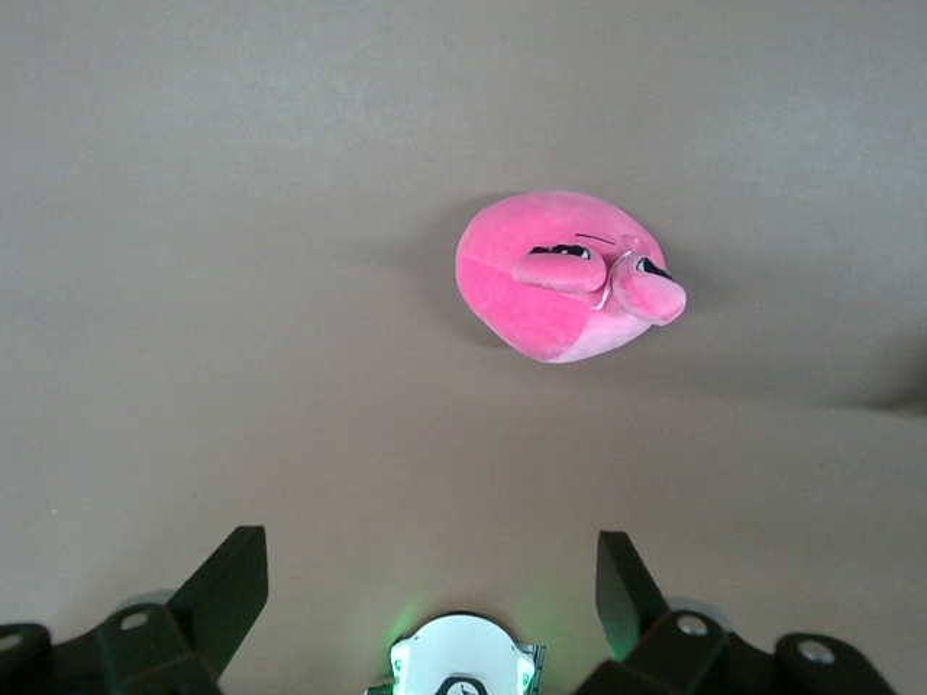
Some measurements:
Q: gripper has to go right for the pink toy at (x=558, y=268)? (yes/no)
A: Yes
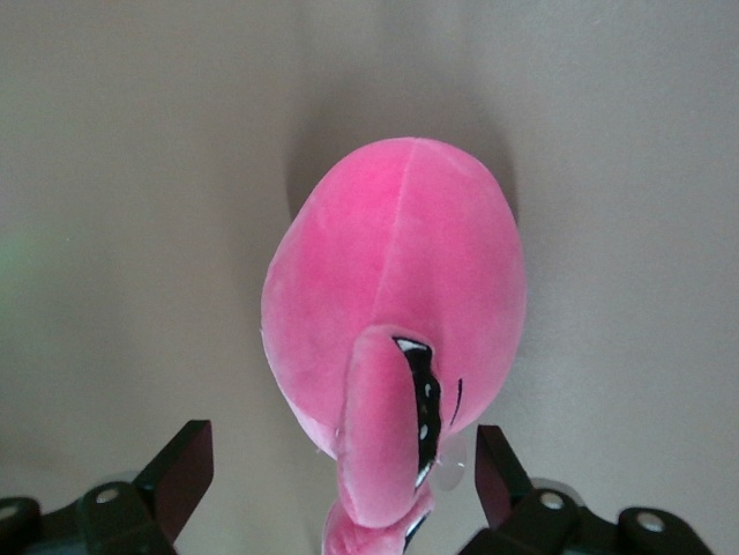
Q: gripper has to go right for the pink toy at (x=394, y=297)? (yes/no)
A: Yes
